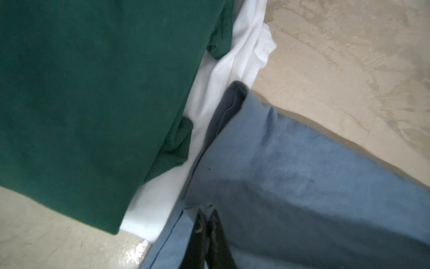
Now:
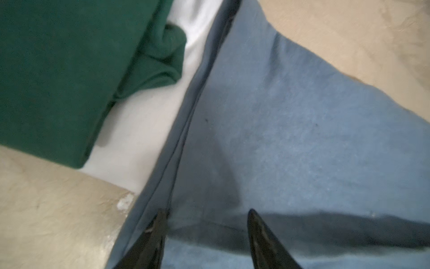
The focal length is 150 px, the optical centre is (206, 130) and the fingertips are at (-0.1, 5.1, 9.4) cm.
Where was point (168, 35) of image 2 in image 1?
[179, 132]
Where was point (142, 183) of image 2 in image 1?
[155, 236]
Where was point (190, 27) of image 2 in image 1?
[197, 118]
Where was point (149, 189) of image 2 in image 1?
[161, 240]
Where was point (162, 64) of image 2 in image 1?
[174, 158]
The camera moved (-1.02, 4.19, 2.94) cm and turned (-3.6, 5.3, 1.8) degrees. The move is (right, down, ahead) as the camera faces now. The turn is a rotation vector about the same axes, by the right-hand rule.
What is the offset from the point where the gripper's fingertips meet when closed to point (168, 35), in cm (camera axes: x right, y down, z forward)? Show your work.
In image 1: (179, 132)
Lens distortion: small, but non-square pixels can throw off triangulation
Depth by eye: about 7.7 cm
Right of the camera: about -1.9 cm
Down from the camera: about -4.5 cm
From the fingertips = (right, down, depth) - fingertips = (-1.9, -4.5, 7.7) - (-0.1, 5.1, 9.4) = (-1.8, -9.6, -1.7) cm
Between the fingers? no
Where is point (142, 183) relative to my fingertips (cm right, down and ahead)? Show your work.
In image 1: (155, 236)
Lens distortion: small, but non-square pixels can throw off triangulation
Depth by eye: about 8.6 cm
Right of the camera = (x - centre x) * depth / focal length = (142 - 206) * 8.6 / 150 = -3.7 cm
Down from the camera = (y - centre y) * depth / focal length = (183 - 130) * 8.6 / 150 = 3.0 cm
From the fingertips = (right, down, depth) - fingertips = (-3.7, 3.0, 8.6) - (-0.1, 5.1, 9.4) = (-3.6, -2.1, -0.8) cm
Between the fingers? no
